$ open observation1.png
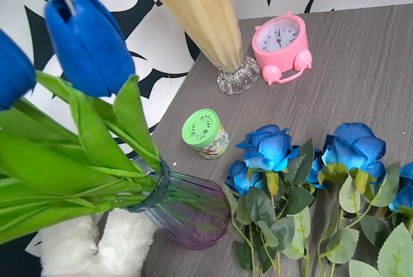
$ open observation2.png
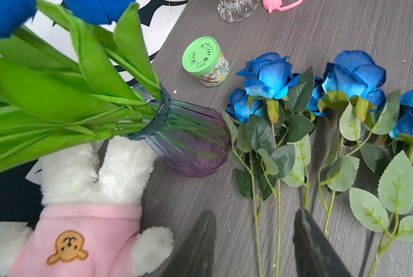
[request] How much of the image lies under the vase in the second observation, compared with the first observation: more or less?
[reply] more
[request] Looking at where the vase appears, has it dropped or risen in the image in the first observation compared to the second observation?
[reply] dropped
